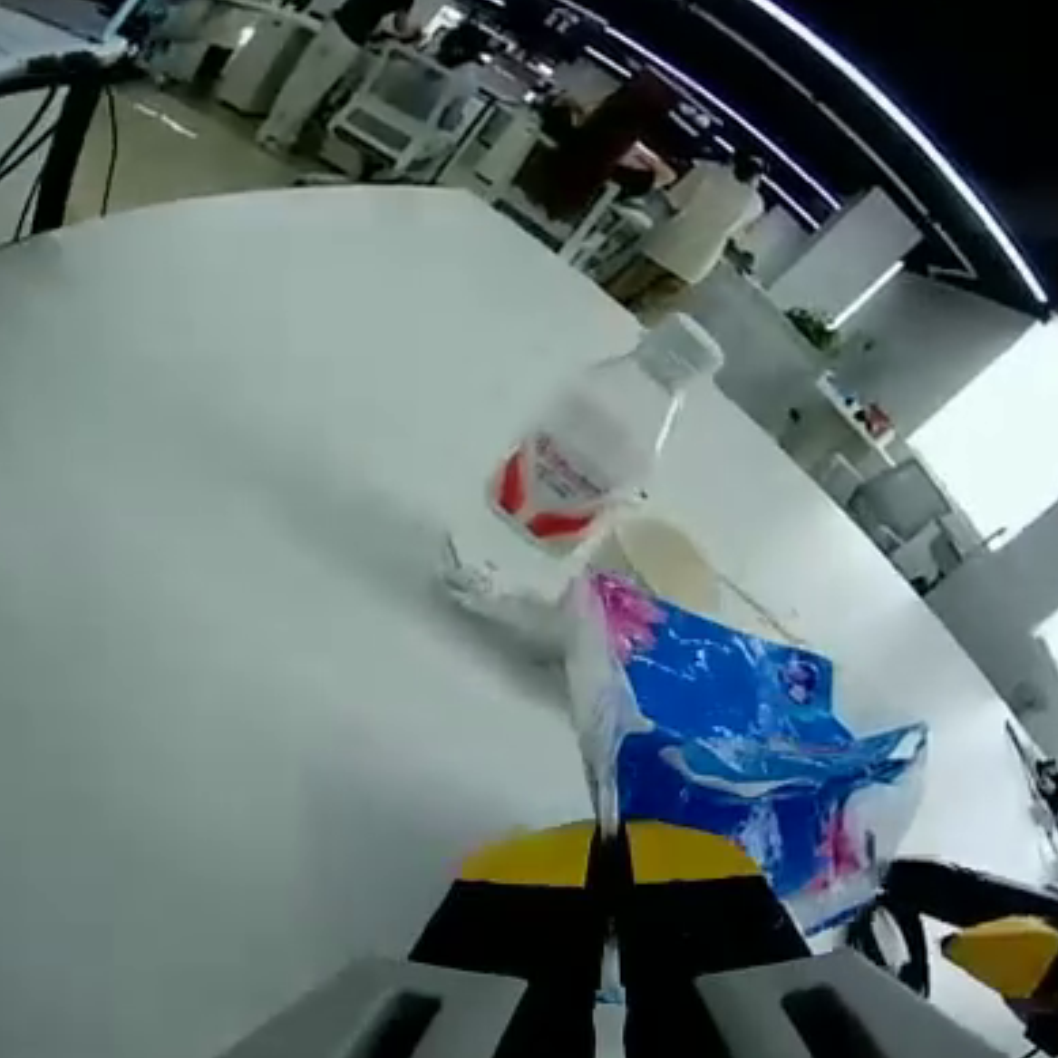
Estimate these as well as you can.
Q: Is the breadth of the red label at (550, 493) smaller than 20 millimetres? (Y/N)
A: N
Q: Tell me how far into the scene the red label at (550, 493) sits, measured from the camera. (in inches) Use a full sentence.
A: The distance from the camera to the red label at (550, 493) is 9.7 inches.
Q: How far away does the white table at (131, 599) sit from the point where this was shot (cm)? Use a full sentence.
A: From the lens, the white table at (131, 599) is about 16.9 centimetres away.
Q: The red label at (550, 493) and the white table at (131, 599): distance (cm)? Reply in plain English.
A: Straight-line distance, the red label at (550, 493) to the white table at (131, 599): 18.7 centimetres.
